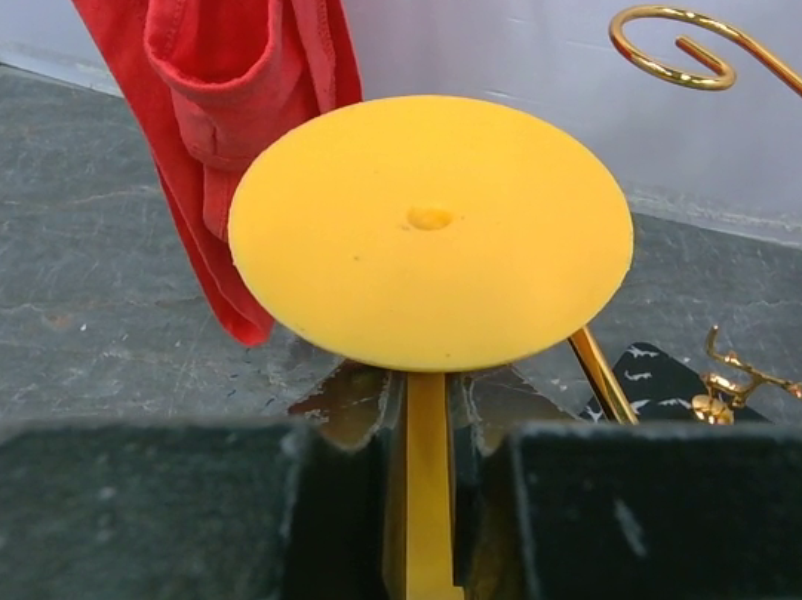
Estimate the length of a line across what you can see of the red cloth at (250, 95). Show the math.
True size: about 8.8 cm
Endpoints: (137, 121), (356, 71)
Size in pixels = sqrt((356 - 137)^2 + (121 - 71)^2) = 225 px
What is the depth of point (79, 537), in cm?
3.1
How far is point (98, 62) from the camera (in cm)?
62.3
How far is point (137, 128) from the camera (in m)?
0.585
